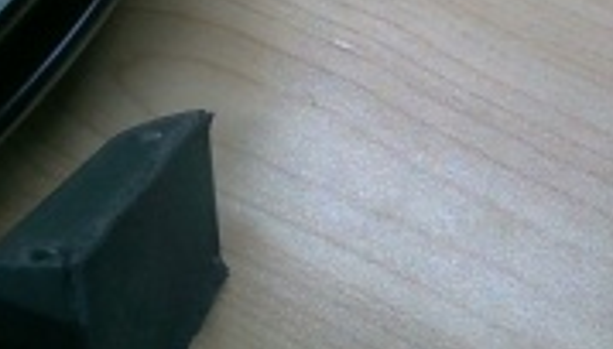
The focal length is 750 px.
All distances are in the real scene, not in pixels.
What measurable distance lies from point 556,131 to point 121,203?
0.065 m

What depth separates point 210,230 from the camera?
0.332ft

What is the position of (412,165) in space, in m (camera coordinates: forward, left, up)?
(0.109, -0.016, 0.001)

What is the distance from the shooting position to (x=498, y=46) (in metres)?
0.116

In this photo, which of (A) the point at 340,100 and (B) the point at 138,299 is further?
(A) the point at 340,100

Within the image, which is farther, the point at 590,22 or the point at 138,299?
the point at 590,22

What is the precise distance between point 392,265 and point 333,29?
1.62 inches

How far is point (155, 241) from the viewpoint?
0.079 meters

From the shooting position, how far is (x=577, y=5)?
11.6 cm

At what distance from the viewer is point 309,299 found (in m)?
0.104

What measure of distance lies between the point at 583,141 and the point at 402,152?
2.7cm

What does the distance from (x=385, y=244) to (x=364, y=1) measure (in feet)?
0.140

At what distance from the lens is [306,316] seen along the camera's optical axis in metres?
0.103

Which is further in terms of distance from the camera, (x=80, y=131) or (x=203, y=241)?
(x=80, y=131)

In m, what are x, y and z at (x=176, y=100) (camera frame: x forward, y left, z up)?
(0.120, 0.020, 0.012)

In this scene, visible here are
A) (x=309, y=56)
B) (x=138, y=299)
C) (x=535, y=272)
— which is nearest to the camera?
(x=138, y=299)

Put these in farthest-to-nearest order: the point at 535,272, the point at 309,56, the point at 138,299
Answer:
the point at 309,56, the point at 535,272, the point at 138,299

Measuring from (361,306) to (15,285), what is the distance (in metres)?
0.048

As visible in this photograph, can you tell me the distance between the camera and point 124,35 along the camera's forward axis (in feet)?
0.417

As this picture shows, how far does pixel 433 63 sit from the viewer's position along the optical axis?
11.6 cm

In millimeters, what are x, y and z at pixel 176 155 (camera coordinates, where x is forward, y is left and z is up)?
(83, 14, 2)

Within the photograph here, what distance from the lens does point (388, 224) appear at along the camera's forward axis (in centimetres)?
10.6

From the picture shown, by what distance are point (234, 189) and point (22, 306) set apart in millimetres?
47
